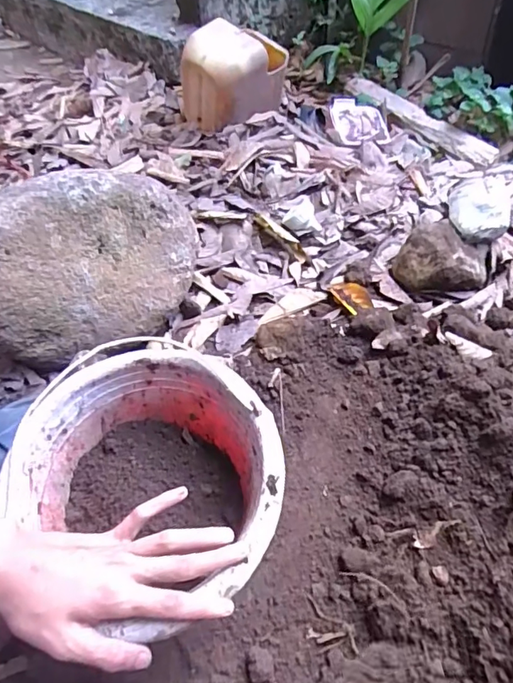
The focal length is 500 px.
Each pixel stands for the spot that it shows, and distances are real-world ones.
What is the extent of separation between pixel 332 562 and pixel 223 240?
1.708 feet

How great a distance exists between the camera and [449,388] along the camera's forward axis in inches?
24.03

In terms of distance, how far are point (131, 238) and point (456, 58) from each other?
0.905 meters

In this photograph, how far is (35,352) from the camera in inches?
25.74

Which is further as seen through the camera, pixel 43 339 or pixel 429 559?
pixel 43 339

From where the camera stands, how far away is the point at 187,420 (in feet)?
1.927

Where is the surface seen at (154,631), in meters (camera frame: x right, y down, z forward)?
(-0.075, 0.214, 0.395)

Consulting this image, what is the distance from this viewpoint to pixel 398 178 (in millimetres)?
928

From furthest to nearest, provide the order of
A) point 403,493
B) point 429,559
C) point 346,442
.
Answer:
point 346,442, point 403,493, point 429,559

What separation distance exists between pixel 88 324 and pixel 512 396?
0.534 metres

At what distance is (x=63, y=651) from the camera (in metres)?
0.373

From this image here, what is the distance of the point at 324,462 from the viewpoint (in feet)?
2.057

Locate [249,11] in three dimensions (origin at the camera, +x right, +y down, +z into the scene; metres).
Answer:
(-0.018, -0.846, 1.190)

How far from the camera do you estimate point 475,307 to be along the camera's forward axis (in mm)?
741

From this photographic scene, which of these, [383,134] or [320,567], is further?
[383,134]

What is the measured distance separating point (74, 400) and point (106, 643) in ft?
0.726

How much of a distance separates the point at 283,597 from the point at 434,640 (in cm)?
15.2

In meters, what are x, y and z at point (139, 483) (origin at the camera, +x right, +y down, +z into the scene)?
(-0.119, 0.142, 0.528)

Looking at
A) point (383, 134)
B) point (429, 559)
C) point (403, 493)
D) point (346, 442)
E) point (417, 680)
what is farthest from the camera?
point (383, 134)

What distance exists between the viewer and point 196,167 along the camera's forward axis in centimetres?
96.9

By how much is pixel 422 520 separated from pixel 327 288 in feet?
1.241

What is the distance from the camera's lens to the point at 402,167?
938 mm
